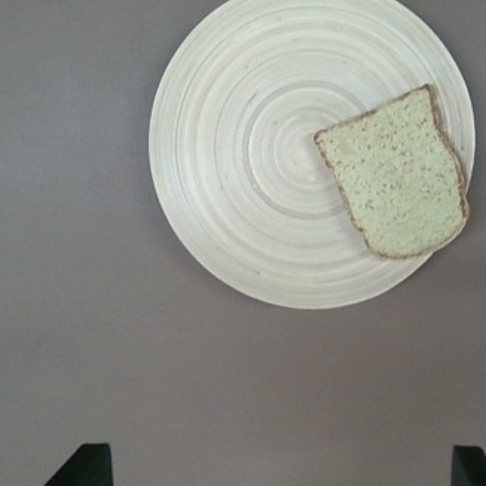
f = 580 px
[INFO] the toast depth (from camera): 534 mm
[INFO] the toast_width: 113 mm
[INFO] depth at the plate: 563 mm
